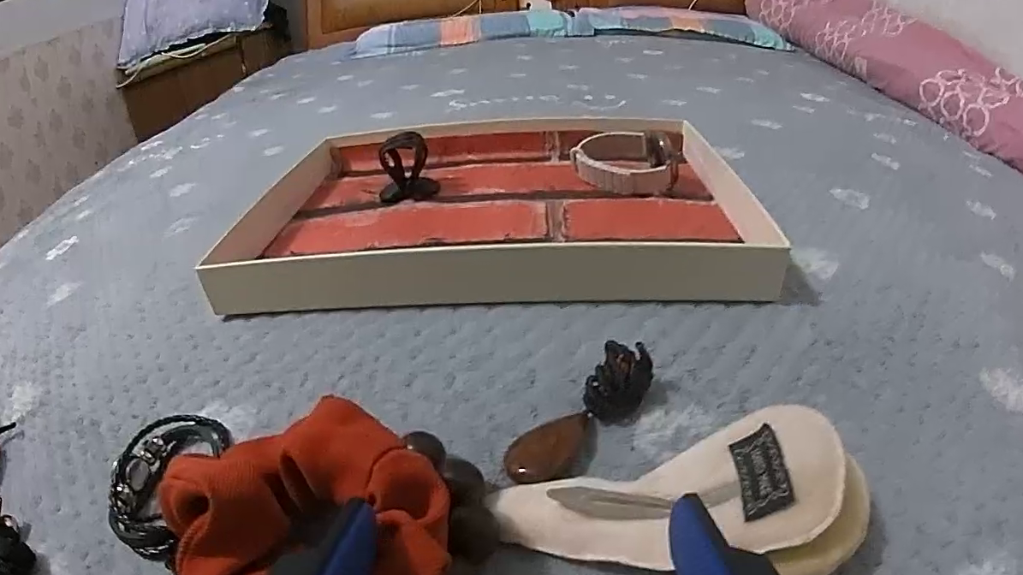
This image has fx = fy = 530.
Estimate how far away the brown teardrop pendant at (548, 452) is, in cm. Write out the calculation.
Real span ≈ 3.6 cm
Opposite edges: (504, 470), (591, 436)
Span in the image = sqrt((591 - 504)^2 + (470 - 436)^2) = 93 px
Depth = focal length * real span / span in the image = 530 * 3.6 / 93 = 20.5 cm
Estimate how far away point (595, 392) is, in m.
0.202
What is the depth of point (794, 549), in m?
0.128
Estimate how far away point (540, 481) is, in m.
0.183
